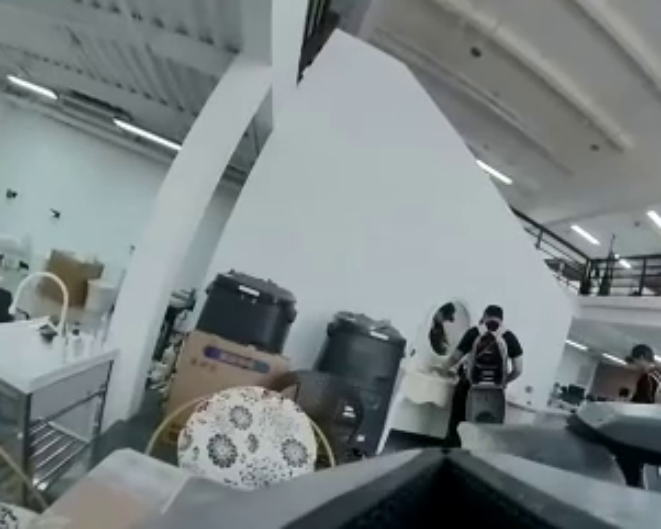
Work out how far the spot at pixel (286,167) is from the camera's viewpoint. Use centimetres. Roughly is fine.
287 cm
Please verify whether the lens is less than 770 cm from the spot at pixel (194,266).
Yes
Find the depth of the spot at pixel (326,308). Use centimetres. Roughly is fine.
281 cm
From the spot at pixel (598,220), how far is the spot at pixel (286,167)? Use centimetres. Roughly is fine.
658 cm
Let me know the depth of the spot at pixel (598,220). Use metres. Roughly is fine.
5.57 m
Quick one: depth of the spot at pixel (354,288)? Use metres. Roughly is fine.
2.86 m
